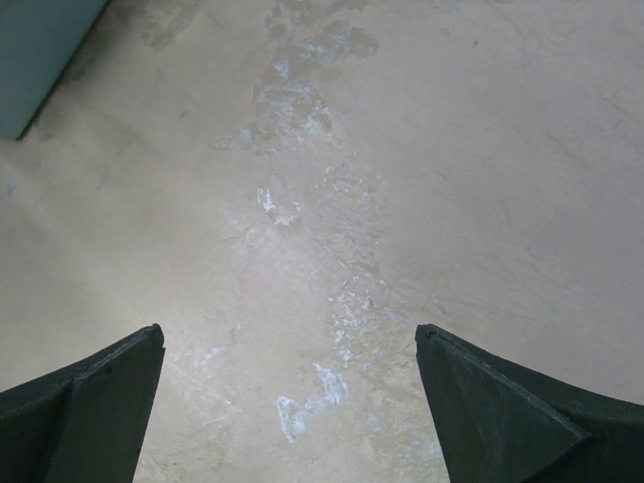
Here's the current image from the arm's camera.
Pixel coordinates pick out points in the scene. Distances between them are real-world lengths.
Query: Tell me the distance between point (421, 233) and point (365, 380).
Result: 113 mm
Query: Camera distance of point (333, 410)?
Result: 308 mm
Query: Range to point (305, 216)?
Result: 357 mm
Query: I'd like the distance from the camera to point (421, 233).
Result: 326 mm
